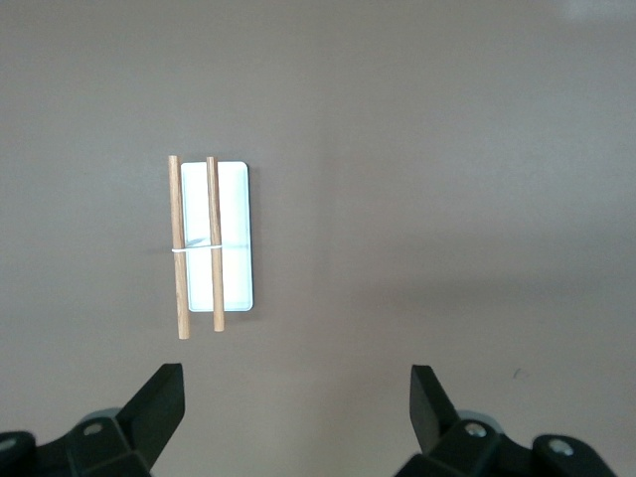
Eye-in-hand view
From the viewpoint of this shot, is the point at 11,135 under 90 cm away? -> Yes.
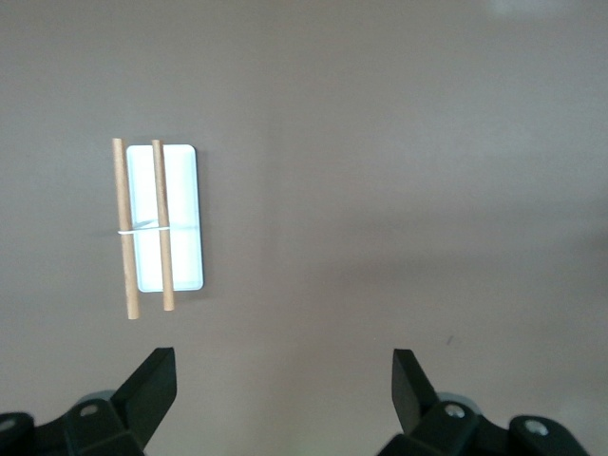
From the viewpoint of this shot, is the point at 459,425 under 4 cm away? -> No.
